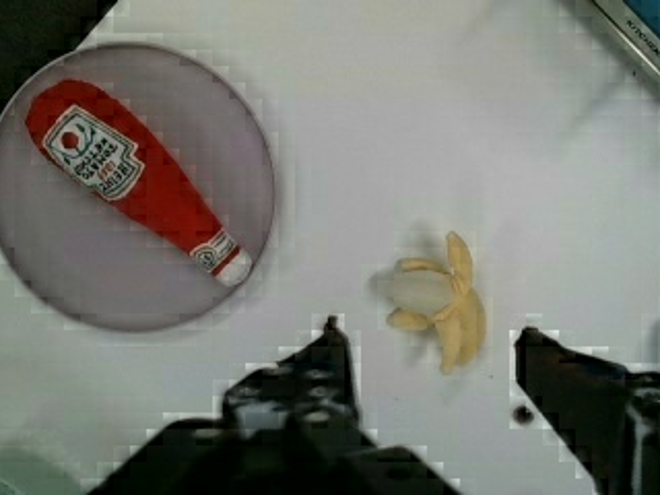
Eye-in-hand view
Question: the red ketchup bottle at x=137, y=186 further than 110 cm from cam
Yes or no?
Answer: no

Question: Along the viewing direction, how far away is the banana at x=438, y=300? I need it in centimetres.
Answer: about 56.9 cm

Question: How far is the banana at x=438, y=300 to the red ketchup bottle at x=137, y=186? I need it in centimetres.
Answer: about 27.7 cm

